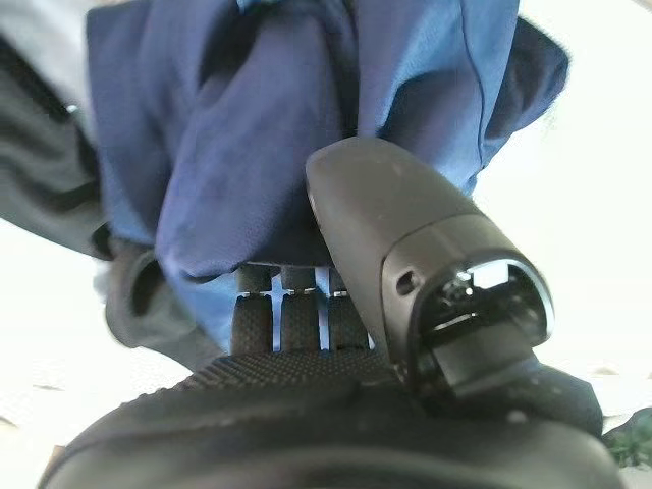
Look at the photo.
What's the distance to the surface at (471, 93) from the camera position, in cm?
The camera is 12.5 cm from the surface at (471, 93).
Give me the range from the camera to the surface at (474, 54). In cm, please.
That's 12.1 cm.
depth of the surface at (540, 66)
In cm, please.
The surface at (540, 66) sits about 15.7 cm away.
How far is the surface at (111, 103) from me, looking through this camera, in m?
Its depth is about 0.165 m.
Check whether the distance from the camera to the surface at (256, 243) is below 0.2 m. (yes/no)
yes
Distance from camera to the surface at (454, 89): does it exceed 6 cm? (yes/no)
yes
